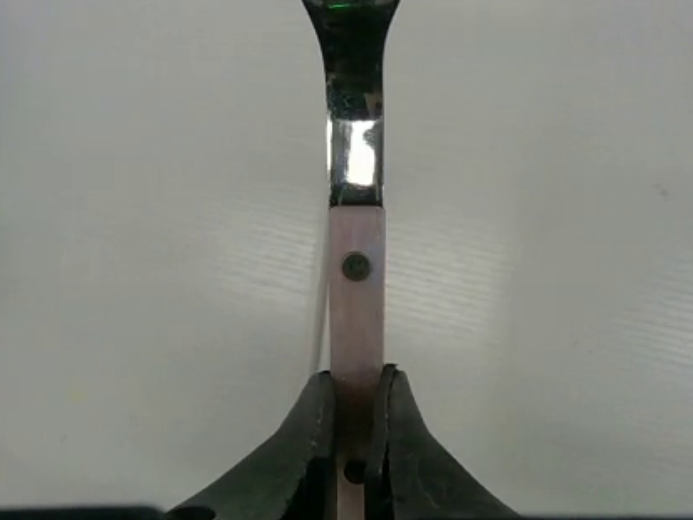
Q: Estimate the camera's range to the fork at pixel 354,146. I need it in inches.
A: 5.2 inches
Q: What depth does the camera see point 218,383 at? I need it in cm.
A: 28.9 centimeters
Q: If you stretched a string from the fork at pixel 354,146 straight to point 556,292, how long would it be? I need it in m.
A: 0.150 meters
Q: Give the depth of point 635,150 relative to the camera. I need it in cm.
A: 25.3 centimeters
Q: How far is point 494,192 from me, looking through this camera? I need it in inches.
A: 10.5 inches
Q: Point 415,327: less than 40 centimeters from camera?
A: yes
